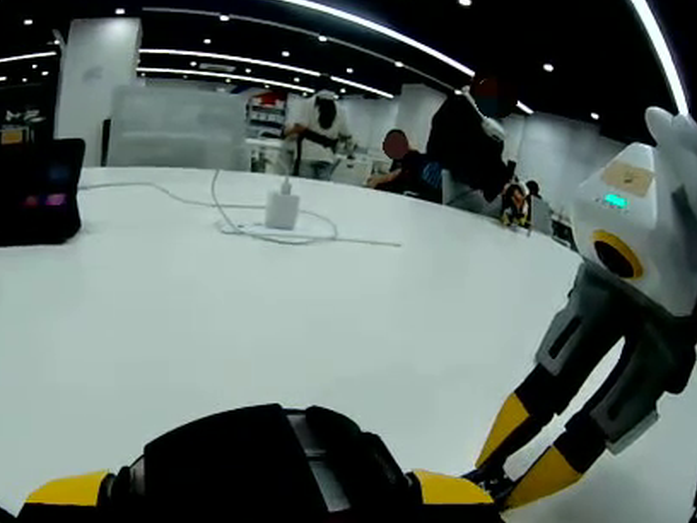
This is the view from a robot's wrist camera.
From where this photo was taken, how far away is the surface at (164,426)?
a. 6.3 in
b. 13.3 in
a
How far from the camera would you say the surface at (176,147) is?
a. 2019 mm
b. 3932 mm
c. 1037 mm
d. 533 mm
c
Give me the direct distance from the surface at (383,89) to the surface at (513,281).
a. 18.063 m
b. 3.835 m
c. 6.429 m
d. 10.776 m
c
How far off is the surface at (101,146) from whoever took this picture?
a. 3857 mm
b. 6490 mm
a
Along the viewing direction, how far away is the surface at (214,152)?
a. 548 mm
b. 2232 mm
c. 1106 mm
c
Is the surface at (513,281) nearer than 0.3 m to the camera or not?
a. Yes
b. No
b
